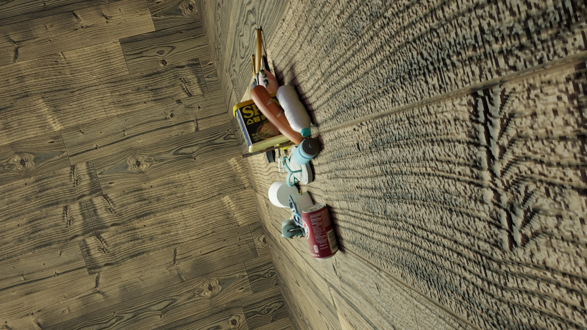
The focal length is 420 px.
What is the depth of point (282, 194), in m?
1.209
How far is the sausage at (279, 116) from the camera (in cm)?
92.6
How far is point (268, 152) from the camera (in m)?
1.214
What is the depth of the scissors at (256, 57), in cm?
115.1
